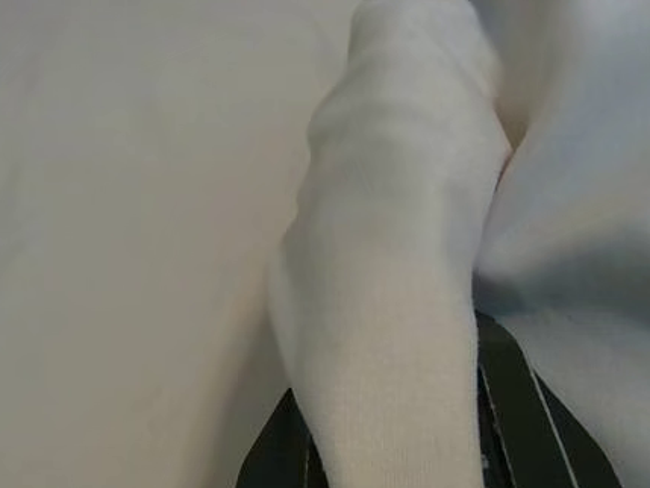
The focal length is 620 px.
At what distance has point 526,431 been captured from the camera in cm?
6.5

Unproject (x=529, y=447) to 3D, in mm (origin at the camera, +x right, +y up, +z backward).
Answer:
(21, -21, -64)

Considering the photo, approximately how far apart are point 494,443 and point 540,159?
50mm

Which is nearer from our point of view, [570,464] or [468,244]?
[570,464]

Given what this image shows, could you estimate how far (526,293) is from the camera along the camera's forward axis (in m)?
0.092

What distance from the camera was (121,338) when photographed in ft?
1.071

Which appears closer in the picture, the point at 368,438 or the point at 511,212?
the point at 368,438

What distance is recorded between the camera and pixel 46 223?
1.318ft

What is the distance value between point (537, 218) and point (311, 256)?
0.036 m

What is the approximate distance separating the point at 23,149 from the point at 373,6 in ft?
1.343

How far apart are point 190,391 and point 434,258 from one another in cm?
24.8

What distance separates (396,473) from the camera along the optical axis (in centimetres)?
6.0

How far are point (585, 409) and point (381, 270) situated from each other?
36 millimetres

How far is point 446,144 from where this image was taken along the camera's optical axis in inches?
3.78

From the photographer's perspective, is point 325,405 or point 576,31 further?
point 576,31

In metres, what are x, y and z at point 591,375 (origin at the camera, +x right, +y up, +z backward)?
(0.038, -0.019, -0.086)

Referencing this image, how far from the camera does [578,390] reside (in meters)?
0.085

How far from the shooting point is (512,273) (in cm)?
9.2

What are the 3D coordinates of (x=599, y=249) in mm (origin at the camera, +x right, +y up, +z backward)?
(40, -1, -89)

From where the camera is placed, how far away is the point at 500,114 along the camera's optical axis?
111 millimetres
